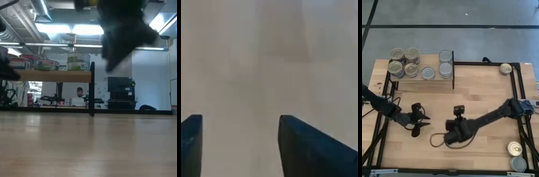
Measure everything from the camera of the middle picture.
the surface at (244, 139) camera distance - 0.200 metres.
camera range to the surface at (206, 131) - 0.195 metres.
the tabletop at (237, 128) camera distance - 0.204 metres.
d(the surface at (228, 19), the tabletop at (237, 128)) - 0.116 metres.
the surface at (279, 1) distance from the surface at (347, 101) - 0.129 metres.
nearest to cam (the surface at (279, 1)|the surface at (217, 152)) - The surface at (217, 152).
the surface at (347, 101) depth value - 0.249 metres.
distance from camera to the surface at (254, 9) - 0.295 metres.
